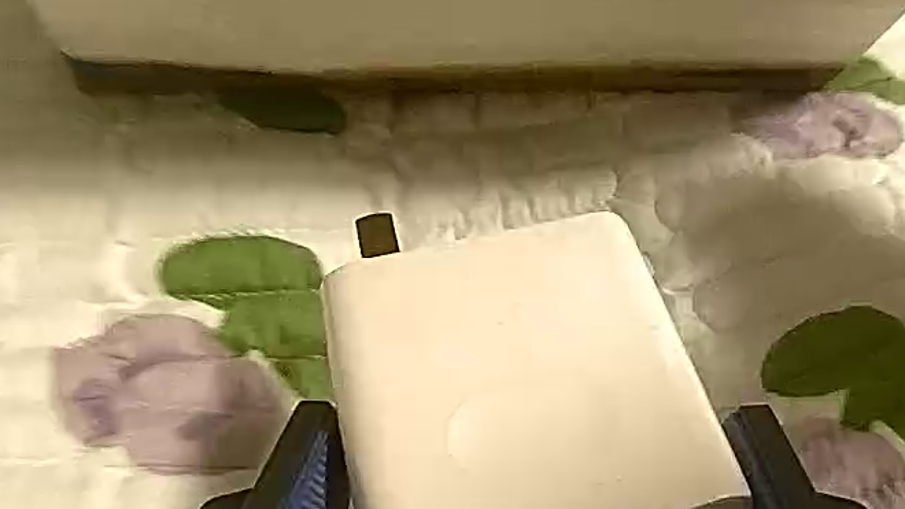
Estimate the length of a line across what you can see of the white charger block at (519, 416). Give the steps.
Actual size: about 4.6 cm
Endpoints: (348, 462), (694, 370)
Size in pixels = sqrt((694 - 348)^2 + (462 - 370)^2) = 358 px
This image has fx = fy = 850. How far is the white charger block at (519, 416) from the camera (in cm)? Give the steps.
Distance = focal length * actual size / size in pixels = 850 * 4.6 / 358 = 10.9 cm
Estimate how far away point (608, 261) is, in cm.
12.3
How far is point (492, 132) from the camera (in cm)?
20.6
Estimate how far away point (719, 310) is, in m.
0.18
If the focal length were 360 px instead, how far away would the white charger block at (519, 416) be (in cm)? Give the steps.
Distance = focal length * actual size / size in pixels = 360 * 4.6 / 358 = 4.6 cm
